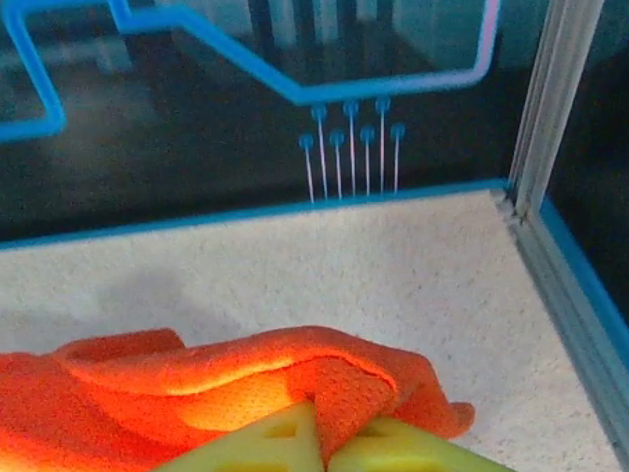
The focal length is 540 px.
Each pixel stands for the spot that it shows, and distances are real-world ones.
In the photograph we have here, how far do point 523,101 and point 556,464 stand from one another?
15.46 inches

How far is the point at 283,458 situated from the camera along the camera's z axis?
0.072 metres

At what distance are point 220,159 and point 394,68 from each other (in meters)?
0.228

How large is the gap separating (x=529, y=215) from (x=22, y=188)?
0.618 m

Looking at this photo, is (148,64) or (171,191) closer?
(148,64)

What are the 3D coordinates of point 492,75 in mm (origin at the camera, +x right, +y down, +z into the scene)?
(199, -179, 600)

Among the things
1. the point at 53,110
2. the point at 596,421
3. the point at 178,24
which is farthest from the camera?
the point at 53,110

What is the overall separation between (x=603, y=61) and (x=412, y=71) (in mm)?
188

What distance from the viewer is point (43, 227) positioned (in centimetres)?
69.5

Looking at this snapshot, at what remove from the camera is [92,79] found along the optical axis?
22.11 inches

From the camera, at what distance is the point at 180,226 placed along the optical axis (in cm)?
69.2

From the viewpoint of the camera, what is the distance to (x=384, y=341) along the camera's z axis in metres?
0.547

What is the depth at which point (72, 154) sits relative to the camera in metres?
0.623

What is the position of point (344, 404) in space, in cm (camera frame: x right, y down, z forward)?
(0.5, 2.7, 8.6)

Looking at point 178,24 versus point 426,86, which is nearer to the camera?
point 178,24

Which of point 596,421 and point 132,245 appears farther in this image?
point 132,245

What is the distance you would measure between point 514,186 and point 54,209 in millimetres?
586

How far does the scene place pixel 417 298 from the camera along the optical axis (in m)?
0.581

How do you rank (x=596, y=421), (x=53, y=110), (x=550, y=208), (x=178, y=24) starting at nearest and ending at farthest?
1. (x=596, y=421)
2. (x=178, y=24)
3. (x=53, y=110)
4. (x=550, y=208)

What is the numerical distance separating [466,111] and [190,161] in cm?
33.1

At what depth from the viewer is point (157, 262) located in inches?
25.38

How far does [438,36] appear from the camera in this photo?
1.846 feet

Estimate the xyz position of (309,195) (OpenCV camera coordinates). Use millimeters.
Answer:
(-6, -52, 704)
